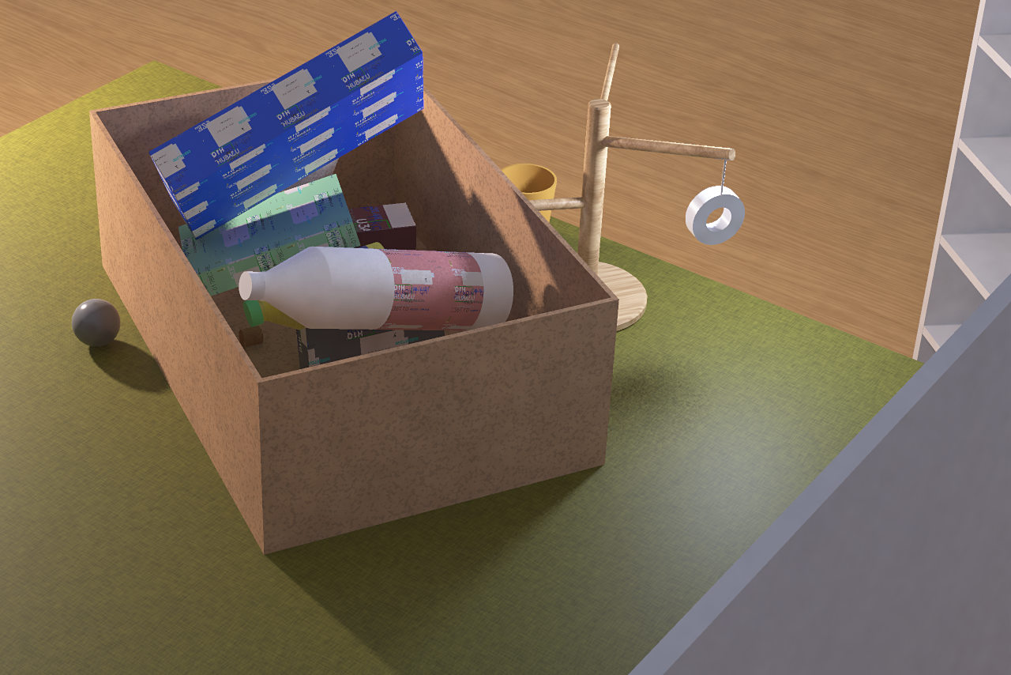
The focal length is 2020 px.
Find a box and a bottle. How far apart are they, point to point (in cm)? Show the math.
Box: pixel (293, 126), depth ~ 214.1 cm
Bottle: pixel (386, 288), depth ~ 216.0 cm
Difference across the image ~ 19.8 cm
Depth difference = 216.0 - 214.1 = 1.9 cm
Distance = sqrt(difference across the image**2 + depth difference**2) = sqrt(19.8**2 + 1.9**2) = 19.9 cm
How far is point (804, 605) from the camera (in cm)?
168.0
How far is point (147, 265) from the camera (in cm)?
230.5
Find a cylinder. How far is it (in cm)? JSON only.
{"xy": [250, 336], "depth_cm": 238.7}
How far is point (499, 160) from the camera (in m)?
4.132
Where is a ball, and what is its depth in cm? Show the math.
Position in the image: (95, 322)
Edge pixels: (72, 322), (120, 322)
Apparent span = 120 - 72 = 48 px
Physical span ~ 5.5 cm
Depth = focal length * physical span / apparent span = 2020 * 5.5 / 48 = 231.5 cm
